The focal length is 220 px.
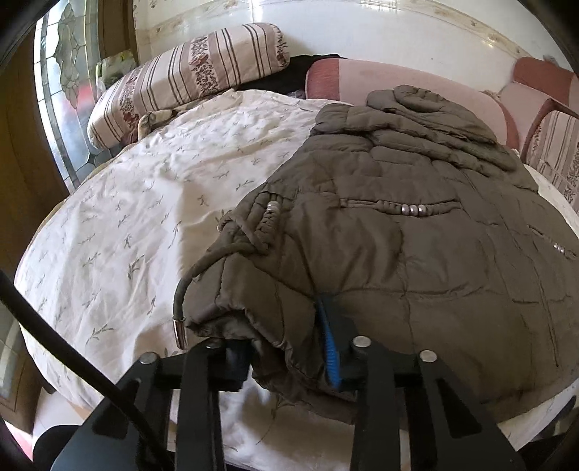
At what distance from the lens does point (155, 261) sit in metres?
0.156

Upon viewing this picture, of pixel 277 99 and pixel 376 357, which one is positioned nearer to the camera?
pixel 376 357

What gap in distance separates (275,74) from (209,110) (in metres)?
0.254

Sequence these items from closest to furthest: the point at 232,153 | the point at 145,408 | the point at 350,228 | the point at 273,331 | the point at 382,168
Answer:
the point at 145,408 → the point at 273,331 → the point at 350,228 → the point at 382,168 → the point at 232,153

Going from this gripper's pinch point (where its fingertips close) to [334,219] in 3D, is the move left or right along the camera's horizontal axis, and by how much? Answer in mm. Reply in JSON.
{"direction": "right", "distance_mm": 33}

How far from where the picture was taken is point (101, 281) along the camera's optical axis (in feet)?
0.473

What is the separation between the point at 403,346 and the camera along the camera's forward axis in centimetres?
9.6

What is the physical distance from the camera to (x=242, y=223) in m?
0.138

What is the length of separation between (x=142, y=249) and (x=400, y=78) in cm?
74.8

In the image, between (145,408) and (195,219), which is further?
(195,219)

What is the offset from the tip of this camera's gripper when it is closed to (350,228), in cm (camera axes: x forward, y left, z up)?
(2.2, -4.3, 4.5)

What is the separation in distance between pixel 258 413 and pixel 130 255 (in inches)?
6.62

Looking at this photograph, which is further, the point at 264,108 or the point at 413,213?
the point at 264,108

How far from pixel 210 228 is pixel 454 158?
36.1 cm

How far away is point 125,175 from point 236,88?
0.475 meters

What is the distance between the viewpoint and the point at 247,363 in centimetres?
7.7

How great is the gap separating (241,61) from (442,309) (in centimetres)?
73.5

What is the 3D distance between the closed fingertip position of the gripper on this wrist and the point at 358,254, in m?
0.053

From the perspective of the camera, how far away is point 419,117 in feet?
0.927

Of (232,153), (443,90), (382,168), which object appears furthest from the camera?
(443,90)

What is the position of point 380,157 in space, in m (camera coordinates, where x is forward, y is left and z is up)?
(0.252, -0.117, 0.108)

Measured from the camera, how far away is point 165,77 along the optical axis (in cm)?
46.7

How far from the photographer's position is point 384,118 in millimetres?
291

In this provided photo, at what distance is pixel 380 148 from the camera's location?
0.892 feet

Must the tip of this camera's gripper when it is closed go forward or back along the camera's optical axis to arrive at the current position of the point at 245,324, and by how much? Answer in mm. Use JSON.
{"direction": "back", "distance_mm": 43}

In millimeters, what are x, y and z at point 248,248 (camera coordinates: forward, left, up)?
(122, 22, -3)

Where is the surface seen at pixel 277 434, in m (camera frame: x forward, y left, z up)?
(0.080, 0.005, -0.095)
